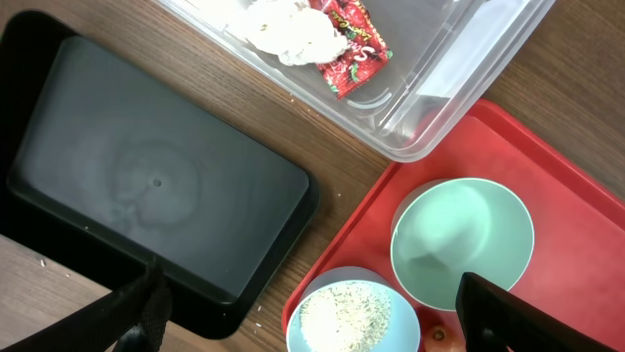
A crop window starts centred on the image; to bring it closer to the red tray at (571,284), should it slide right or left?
Right.
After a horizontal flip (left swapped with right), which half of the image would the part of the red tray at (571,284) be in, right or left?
Left.
